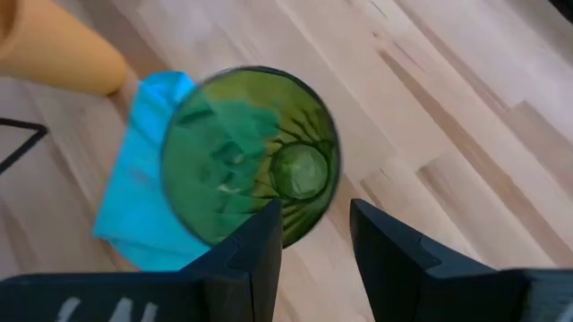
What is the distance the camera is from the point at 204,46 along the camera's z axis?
0.326 m

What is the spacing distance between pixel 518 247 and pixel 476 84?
151 mm

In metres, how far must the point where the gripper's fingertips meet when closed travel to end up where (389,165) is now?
0.191

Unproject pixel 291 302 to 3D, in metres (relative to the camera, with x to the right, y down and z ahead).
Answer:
(0.000, 0.138, 0.287)

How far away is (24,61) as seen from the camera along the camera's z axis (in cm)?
23.9

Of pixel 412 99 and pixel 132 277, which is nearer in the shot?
pixel 132 277

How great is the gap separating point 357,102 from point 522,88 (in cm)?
14.7

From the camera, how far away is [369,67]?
290 millimetres

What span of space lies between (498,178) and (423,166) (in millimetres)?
65

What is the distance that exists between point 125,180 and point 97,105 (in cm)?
10.8

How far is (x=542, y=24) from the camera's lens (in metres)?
0.263

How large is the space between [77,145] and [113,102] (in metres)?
0.069

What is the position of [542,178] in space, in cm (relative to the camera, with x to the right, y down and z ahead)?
(22.1, 1.4, 25.5)

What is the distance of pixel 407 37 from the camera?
0.285 m

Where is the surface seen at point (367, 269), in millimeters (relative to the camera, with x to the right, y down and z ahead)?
(23, 32, 89)

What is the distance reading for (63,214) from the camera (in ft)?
1.132

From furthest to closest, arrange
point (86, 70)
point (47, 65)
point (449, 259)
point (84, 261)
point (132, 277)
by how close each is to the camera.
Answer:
point (84, 261) > point (86, 70) > point (47, 65) > point (449, 259) > point (132, 277)

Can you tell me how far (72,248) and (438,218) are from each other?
0.402 metres

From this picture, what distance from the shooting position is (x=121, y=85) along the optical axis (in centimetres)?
34.3

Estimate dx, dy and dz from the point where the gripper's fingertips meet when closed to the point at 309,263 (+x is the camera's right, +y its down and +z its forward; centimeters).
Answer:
(0.7, 8.0, 17.8)

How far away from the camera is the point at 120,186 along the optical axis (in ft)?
1.035

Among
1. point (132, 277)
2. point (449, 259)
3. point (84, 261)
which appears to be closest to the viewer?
point (132, 277)

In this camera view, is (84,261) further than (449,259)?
Yes

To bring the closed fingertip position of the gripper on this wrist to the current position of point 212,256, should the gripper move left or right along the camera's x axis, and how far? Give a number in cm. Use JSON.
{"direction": "left", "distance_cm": 2.8}

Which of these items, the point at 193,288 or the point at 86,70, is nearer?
the point at 193,288

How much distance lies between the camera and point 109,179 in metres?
0.336

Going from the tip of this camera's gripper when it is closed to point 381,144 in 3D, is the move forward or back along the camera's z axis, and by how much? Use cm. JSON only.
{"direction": "forward", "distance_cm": 17.3}
